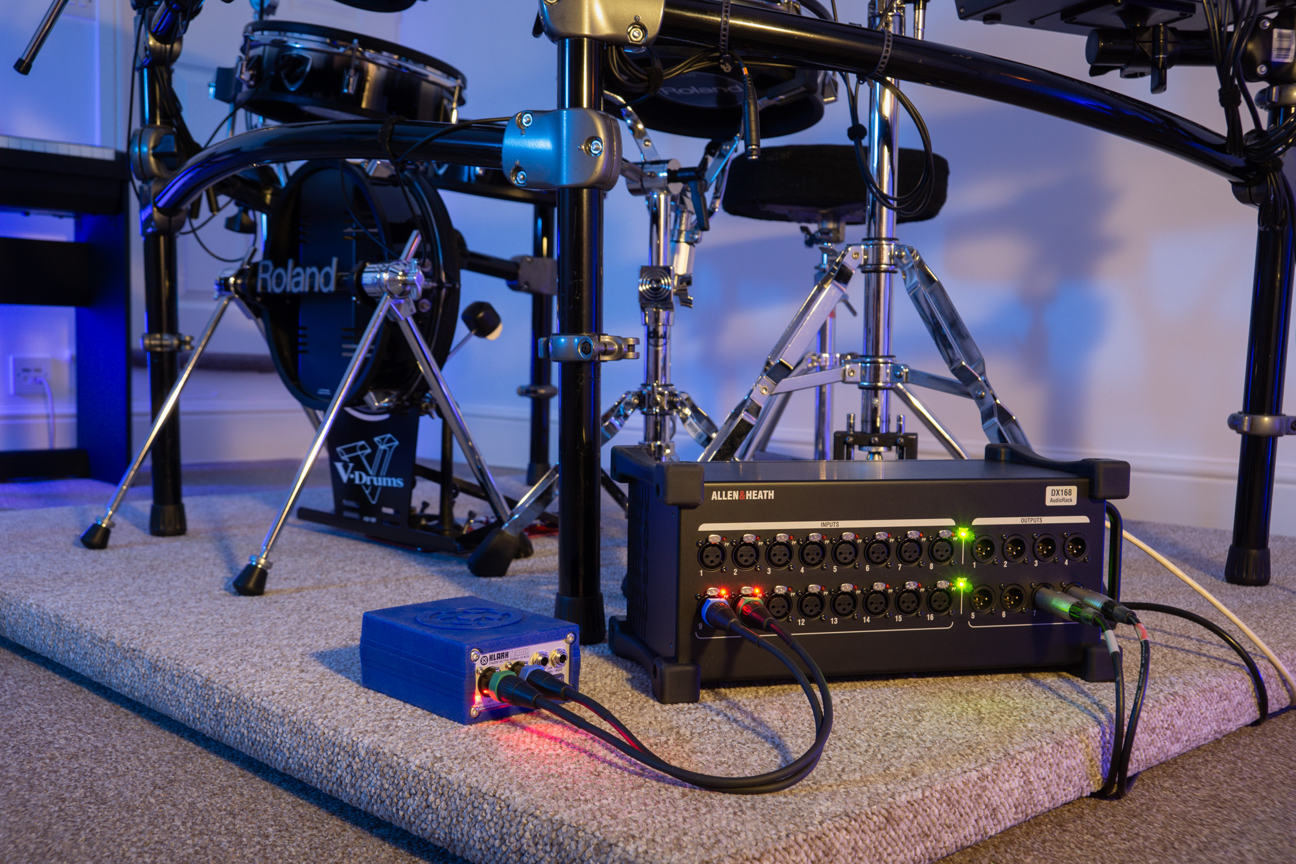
Question: How far into the scene is the spot at 1080,524, counting from the camera (millimetres)?
Answer: around 1110 millimeters

Question: What's the camera depth reading for the blue di box (millimetres)?
Answer: around 1013 millimeters

Question: What is the depth value of the spot at 739,502 (millimetres)?
Answer: around 1055 millimeters

Question: Give the depth of the spot at 1019,569 relative to the camera. Give it in millimetres.
Answer: around 1103 millimeters

Question: how far away is the spot at 1019,569 from the blue di box seen at 459,654
Give it in millimetres.
Answer: around 460 millimeters

Question: Is the camera more than 2000 millimeters away from the spot at 1201,717? Write 1 for yes and 0 for no.
Answer: 0

Question: Measure how far the spot at 739,502 and the spot at 1201,717 are from each other. Give it in millimetres.
Answer: around 432 millimeters

